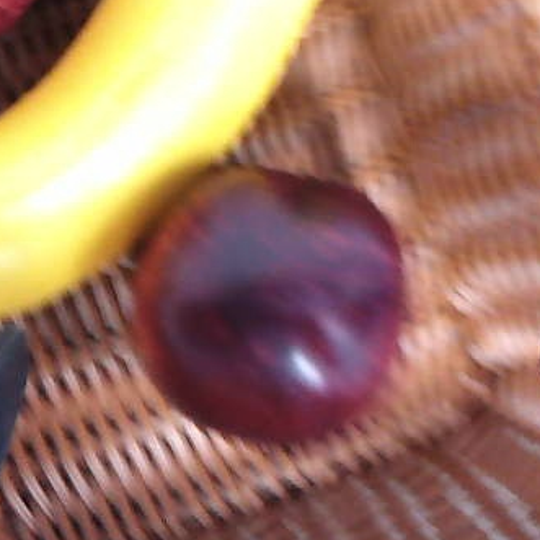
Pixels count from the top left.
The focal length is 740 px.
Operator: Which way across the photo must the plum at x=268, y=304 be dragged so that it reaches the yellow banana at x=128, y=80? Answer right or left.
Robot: left
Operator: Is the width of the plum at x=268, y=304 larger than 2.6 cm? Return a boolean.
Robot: true
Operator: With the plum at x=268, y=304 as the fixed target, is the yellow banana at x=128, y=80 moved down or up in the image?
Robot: down
